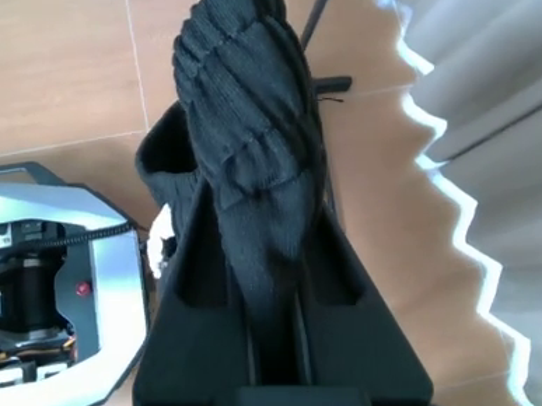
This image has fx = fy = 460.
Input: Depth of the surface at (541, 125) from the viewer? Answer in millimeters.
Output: Roughly 1069mm.
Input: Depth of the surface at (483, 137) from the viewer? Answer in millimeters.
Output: Roughly 1241mm.
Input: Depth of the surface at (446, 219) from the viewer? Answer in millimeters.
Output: Roughly 1419mm.
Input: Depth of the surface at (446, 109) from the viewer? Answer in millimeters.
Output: Roughly 1401mm.
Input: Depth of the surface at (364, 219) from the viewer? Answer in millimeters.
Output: Roughly 1374mm.
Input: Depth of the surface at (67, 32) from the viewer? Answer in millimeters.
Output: Roughly 1280mm.
